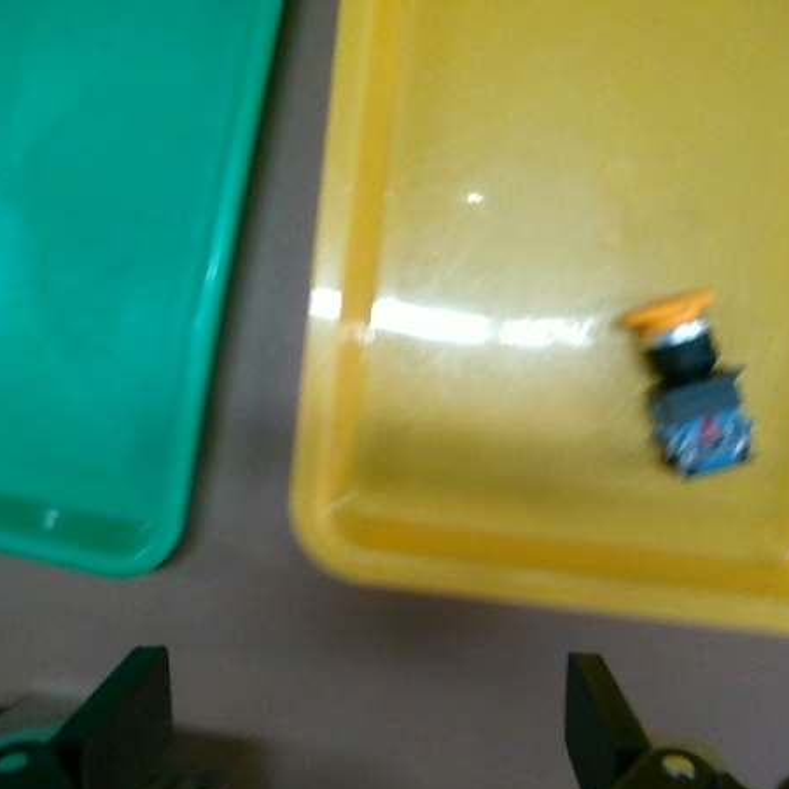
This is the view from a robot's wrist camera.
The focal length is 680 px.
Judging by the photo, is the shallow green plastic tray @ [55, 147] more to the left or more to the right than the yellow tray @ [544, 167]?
left

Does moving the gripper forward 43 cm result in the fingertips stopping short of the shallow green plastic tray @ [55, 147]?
no

